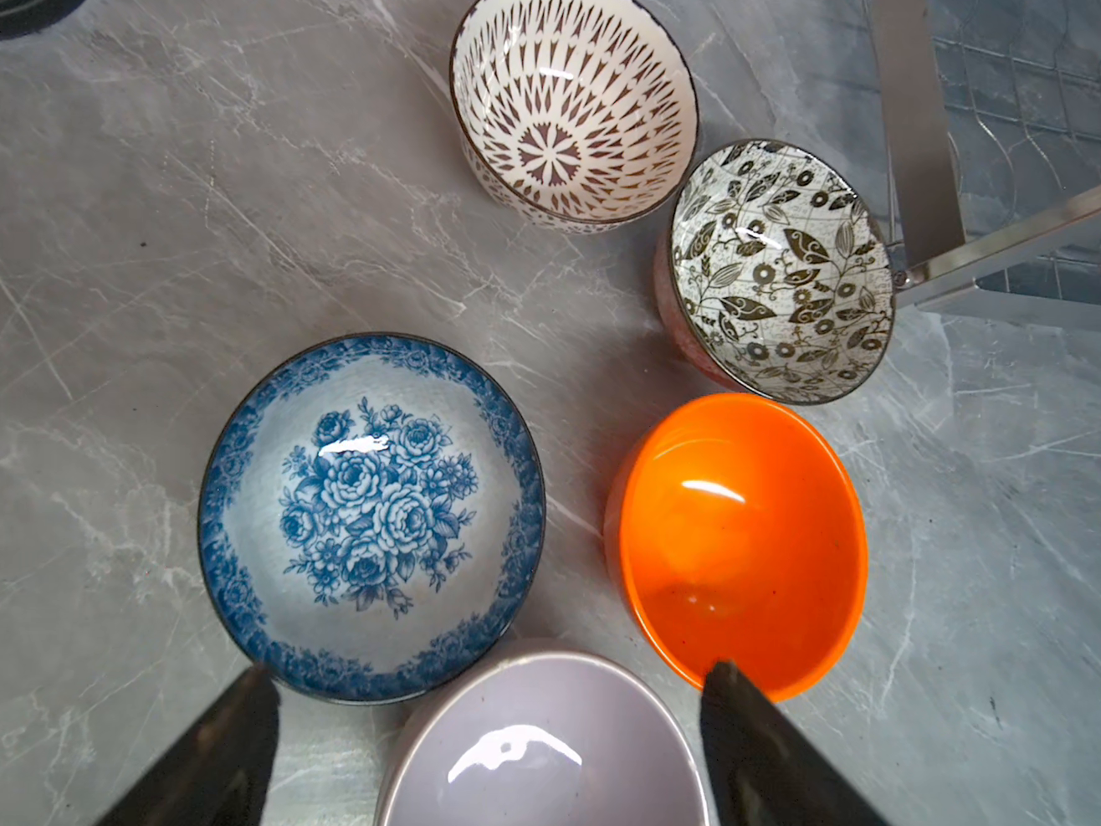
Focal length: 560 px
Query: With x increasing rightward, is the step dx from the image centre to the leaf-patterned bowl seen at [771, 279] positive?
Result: yes
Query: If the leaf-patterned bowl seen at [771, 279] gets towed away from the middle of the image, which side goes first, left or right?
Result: right
